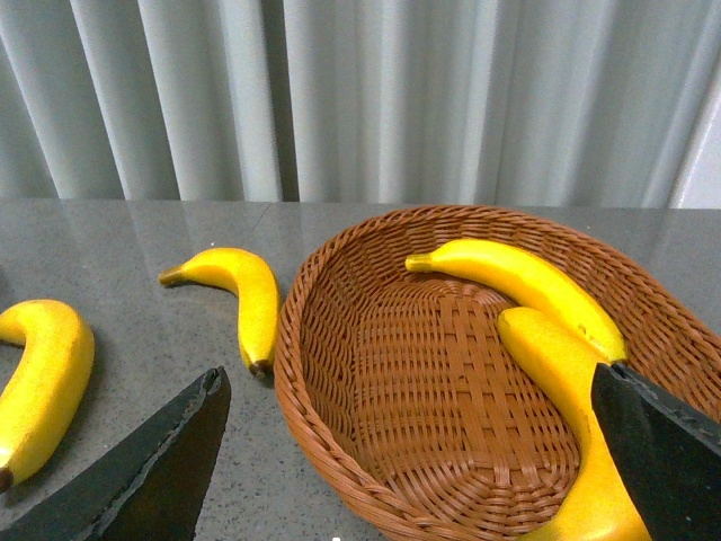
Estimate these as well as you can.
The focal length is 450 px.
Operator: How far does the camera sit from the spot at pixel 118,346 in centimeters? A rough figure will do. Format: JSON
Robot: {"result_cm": 36}
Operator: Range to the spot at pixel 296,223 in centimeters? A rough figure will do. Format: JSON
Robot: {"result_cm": 58}
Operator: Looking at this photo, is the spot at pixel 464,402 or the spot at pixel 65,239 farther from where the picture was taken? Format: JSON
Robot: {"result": "spot at pixel 65,239"}
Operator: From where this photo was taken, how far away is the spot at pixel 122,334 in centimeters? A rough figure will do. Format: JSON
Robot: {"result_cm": 37}
